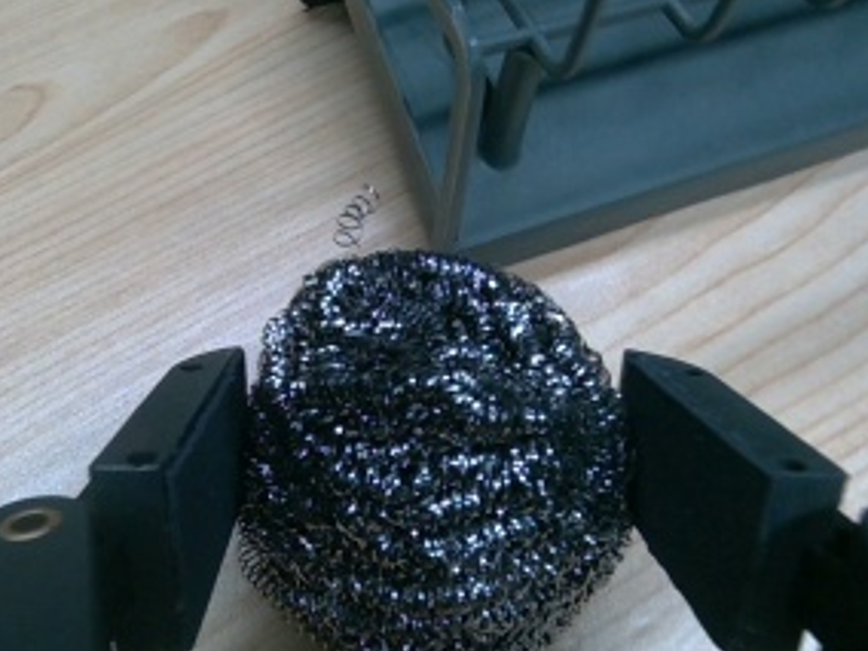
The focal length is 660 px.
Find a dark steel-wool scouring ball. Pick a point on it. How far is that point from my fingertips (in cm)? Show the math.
Where the fingertips would meet: pixel (427, 399), depth ≈ 11.2 cm
Dark steel-wool scouring ball: pixel (435, 527), depth ≈ 7.3 cm
Forward = object depth - fingertip depth = 7.3 - 11.2 = -3.9 cm
Right of the fingertips ≈ -0.3 cm
Down from the fingertips ≈ 1.2 cm
Straight-line distance = √(forward² + right² + down²) = √((-3.9)² + (-0.3)² + 1.2²) = 4.1 cm
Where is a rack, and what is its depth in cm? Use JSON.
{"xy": [594, 108], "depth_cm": 14.0}
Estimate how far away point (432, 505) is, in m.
0.073
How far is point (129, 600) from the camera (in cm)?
6.9
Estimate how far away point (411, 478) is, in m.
0.074
